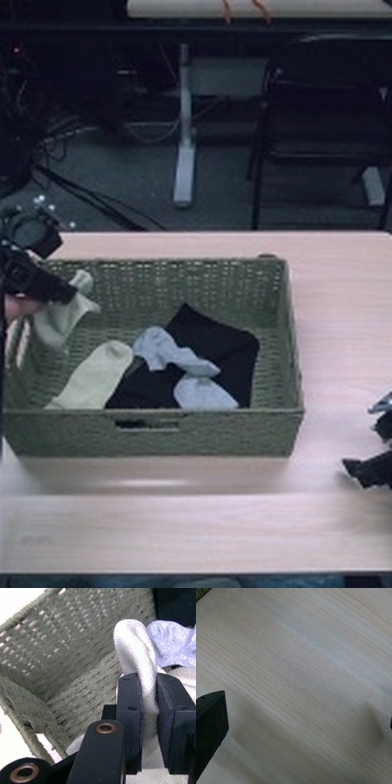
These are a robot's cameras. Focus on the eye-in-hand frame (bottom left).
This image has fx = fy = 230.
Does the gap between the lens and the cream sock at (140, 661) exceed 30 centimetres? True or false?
false
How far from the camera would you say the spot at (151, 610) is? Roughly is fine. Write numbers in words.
thirty-two centimetres
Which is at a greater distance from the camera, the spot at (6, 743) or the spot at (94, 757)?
the spot at (6, 743)
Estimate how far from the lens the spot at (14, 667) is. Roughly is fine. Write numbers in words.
twenty-nine centimetres
